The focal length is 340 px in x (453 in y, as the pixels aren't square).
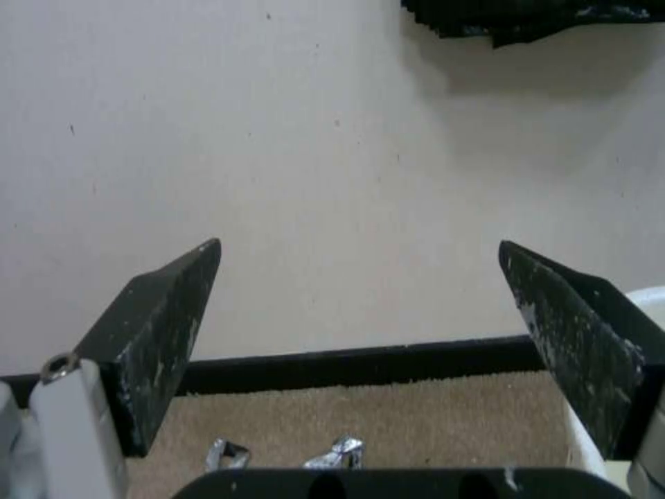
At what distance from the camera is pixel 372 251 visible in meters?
0.494

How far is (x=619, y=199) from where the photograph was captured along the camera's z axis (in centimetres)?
46.0

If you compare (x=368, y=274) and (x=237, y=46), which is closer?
(x=237, y=46)

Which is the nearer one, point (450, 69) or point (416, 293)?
point (450, 69)

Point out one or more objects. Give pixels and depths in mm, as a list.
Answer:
- black baseboard (346, 364): 567 mm
- cream wall (312, 172): 447 mm

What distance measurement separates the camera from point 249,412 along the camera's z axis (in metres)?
0.554

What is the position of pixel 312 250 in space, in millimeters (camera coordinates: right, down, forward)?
(-28, -2, 493)

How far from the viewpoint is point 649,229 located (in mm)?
475

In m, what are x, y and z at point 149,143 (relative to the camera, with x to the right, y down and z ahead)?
(-0.234, -0.106, 0.433)

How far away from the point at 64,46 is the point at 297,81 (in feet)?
0.897

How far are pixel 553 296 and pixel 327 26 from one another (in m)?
0.354

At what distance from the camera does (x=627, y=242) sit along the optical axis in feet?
1.591

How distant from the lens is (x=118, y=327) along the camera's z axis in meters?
0.078

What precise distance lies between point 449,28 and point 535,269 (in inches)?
12.27

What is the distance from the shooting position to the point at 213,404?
568mm

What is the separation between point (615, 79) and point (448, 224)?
22.9 cm

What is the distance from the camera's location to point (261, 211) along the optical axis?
0.469 m
